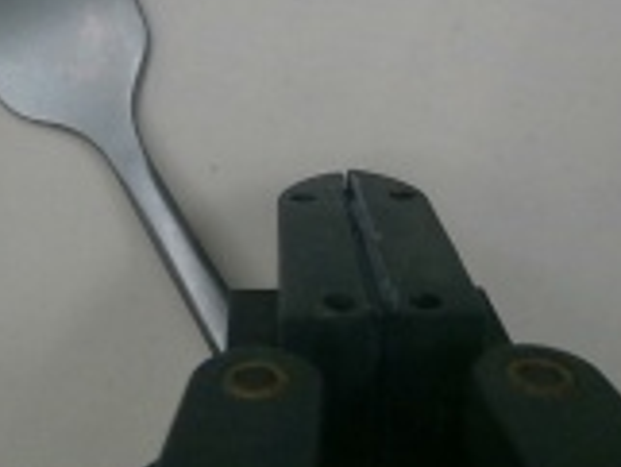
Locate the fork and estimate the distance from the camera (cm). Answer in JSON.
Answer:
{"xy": [40, 13], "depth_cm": 11.3}

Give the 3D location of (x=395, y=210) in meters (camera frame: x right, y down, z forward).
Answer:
(0.009, -0.003, 0.091)

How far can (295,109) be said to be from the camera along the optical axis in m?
0.116

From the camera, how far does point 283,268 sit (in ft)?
0.273

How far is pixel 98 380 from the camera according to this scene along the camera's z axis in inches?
4.35

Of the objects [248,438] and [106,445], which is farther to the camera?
[106,445]

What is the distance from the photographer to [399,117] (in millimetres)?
117

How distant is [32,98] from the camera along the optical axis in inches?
4.40

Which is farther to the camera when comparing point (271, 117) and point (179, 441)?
point (271, 117)

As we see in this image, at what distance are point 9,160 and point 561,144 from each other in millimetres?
76

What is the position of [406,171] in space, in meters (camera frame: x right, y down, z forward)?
(0.013, -0.009, 0.117)

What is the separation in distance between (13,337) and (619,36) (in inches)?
3.71

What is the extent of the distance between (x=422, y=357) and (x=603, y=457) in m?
0.019

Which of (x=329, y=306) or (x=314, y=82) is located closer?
(x=329, y=306)

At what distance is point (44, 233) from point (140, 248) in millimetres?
13

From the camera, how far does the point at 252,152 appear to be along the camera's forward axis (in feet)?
0.376

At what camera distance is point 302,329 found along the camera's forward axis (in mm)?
77

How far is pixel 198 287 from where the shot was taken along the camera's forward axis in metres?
0.112
